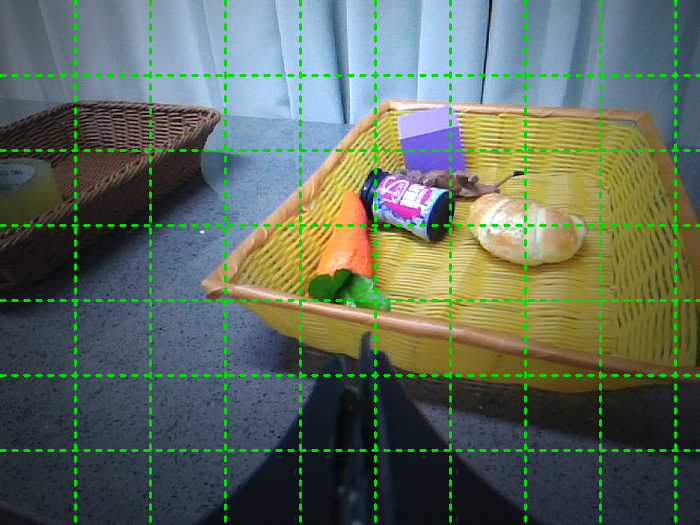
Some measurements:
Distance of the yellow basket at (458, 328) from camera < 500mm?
yes
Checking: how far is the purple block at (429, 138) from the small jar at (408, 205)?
98mm
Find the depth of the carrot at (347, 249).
400mm
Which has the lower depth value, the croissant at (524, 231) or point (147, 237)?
the croissant at (524, 231)
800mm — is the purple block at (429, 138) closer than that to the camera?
yes
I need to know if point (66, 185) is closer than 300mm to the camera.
no
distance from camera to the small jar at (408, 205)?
474mm
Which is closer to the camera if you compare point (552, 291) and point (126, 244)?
point (552, 291)
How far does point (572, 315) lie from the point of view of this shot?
390mm
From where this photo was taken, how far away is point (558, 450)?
305mm
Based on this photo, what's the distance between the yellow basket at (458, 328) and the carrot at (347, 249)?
135mm
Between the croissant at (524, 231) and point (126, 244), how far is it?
368mm
